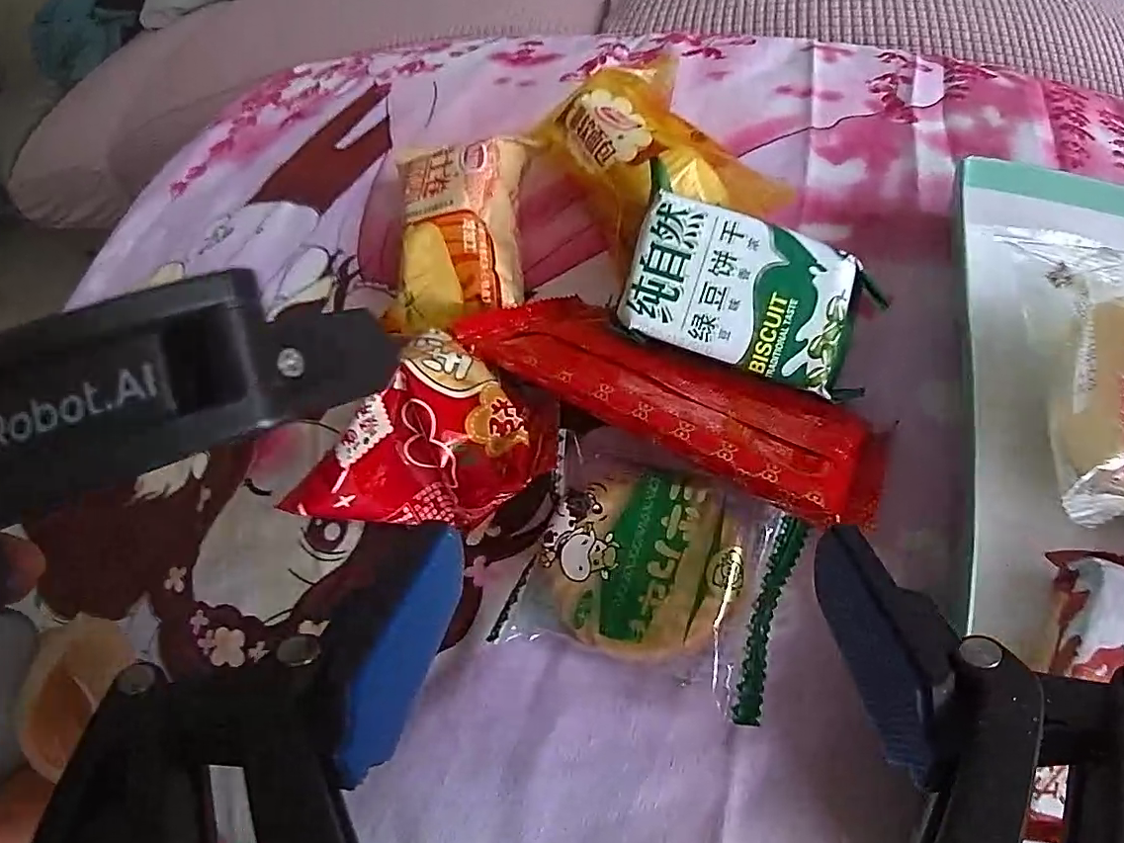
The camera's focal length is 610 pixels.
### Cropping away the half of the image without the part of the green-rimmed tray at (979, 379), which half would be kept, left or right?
right

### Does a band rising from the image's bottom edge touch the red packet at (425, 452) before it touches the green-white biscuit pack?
yes

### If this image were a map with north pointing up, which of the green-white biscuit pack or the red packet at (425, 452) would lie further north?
the green-white biscuit pack

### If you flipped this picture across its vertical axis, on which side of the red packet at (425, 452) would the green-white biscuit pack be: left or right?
left

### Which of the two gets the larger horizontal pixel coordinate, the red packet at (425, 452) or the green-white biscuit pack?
the green-white biscuit pack

